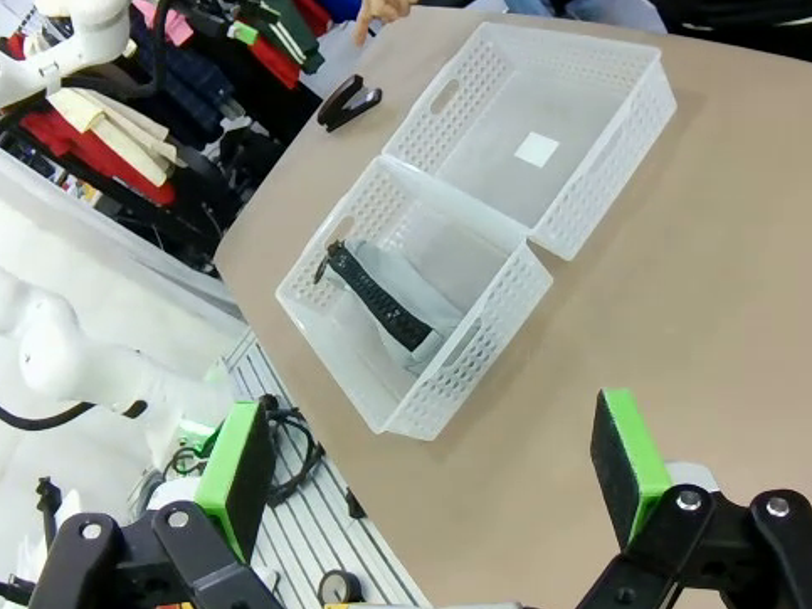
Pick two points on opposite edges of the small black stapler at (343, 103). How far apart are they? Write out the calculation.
Real size ≈ 10.3 cm
Opposite edges: (317, 121), (368, 88)
Size in the image = √((368 − 317)² + (121 − 88)²) = 61 px
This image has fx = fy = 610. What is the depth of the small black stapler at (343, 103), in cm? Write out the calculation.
Depth = focal length × real size / size in the image = 610 × 10.3 / 61 = 103.0 cm
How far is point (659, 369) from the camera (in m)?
0.446
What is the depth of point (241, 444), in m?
0.115
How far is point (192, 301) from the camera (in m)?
2.112
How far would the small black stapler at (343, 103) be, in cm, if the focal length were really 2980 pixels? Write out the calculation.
Depth = focal length × real size / size in the image = 2980 × 10.3 / 61 = 503.2 cm
